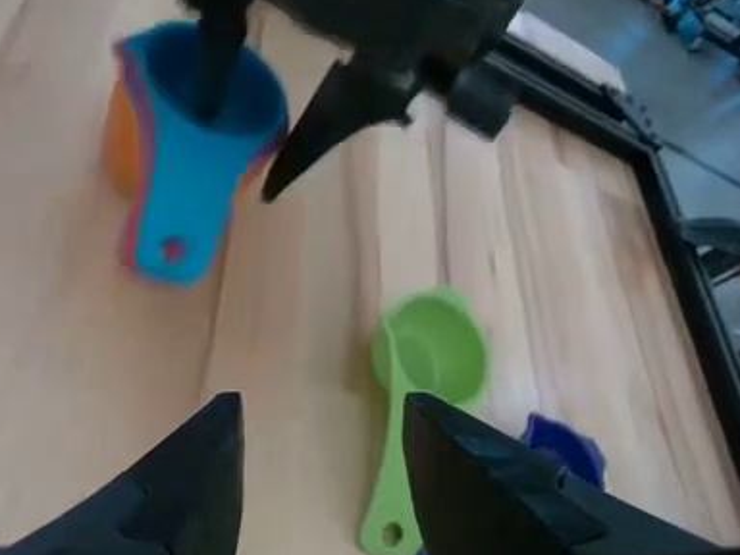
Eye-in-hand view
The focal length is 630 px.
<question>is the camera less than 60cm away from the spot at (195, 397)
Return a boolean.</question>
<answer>true</answer>
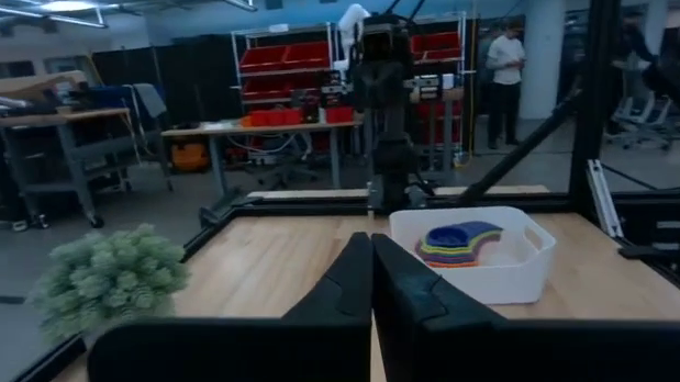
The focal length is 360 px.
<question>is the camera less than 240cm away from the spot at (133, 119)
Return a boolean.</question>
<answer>false</answer>
